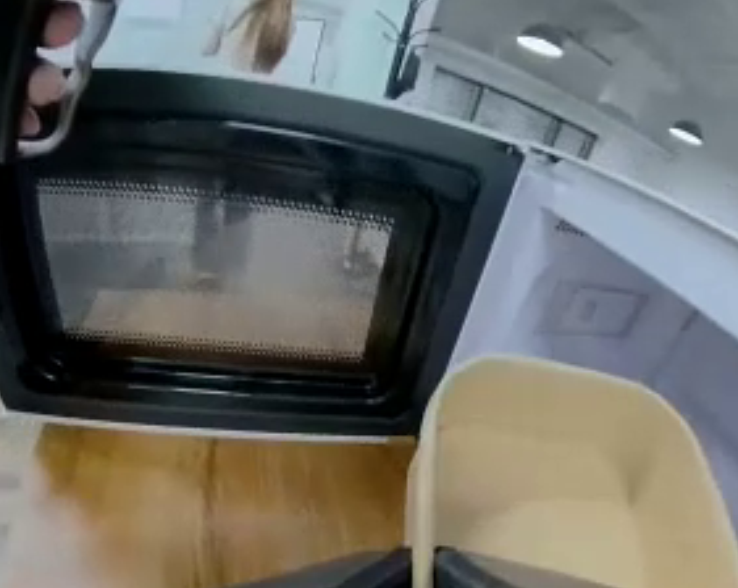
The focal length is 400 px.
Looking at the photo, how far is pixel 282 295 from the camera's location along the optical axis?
0.250 meters

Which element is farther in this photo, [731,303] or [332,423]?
[332,423]

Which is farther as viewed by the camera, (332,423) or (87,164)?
(332,423)

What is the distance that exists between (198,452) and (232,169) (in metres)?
0.189

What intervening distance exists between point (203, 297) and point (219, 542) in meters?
0.150

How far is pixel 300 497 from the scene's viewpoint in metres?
0.244

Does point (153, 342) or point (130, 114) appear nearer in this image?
point (130, 114)

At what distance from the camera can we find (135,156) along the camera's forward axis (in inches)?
7.95

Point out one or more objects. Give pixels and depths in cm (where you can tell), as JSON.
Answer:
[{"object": "open door", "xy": [235, 263], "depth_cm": 23.9}, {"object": "container", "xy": [571, 476]}]

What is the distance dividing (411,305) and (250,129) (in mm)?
138

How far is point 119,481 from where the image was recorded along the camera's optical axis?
23.0cm

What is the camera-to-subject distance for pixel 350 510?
0.241 metres

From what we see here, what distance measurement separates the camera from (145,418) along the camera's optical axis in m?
0.262

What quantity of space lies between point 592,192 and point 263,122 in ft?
0.561

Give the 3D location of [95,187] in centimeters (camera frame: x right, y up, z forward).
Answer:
(-15.2, 6.3, 20.6)

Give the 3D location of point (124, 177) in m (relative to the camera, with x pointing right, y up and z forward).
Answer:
(-0.134, 0.067, 0.207)

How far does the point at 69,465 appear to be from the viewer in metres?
0.232

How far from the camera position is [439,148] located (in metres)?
0.212
